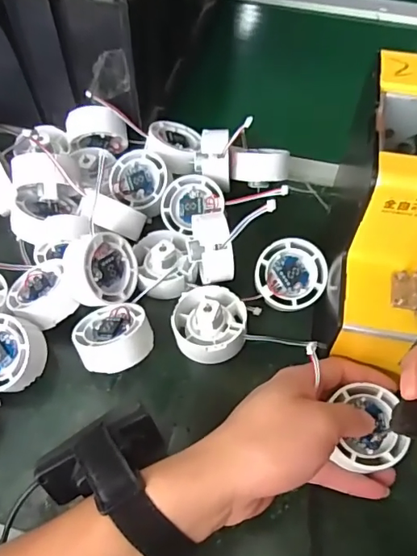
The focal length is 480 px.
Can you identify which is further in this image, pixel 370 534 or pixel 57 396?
pixel 57 396

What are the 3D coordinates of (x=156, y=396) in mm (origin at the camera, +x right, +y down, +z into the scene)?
(-37, 86, 340)

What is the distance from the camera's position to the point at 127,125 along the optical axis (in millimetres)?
464

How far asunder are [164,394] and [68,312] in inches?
3.77

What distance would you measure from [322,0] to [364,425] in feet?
2.045

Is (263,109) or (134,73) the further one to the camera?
(263,109)

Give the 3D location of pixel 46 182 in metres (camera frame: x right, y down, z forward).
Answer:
(-0.135, -0.078, 0.409)

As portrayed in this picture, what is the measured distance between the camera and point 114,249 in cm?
36.8

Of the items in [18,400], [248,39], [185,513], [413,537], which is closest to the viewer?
[185,513]

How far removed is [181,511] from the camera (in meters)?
0.232

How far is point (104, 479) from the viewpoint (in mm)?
233

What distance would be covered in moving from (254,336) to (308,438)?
137mm

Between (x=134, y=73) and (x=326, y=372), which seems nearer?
(x=326, y=372)

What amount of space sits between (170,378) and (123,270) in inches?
3.61

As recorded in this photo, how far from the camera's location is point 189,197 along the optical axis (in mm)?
422

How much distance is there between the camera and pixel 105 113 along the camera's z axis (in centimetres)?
44.5

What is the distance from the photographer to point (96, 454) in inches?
9.64

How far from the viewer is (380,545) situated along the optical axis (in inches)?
11.31

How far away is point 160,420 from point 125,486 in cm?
9.8

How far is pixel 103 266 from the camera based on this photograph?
35.8 centimetres

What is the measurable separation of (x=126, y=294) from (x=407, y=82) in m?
0.240

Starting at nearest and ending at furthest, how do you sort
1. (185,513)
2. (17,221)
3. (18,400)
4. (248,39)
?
(185,513)
(18,400)
(17,221)
(248,39)

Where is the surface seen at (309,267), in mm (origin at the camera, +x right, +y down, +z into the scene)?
(78, -7, 376)
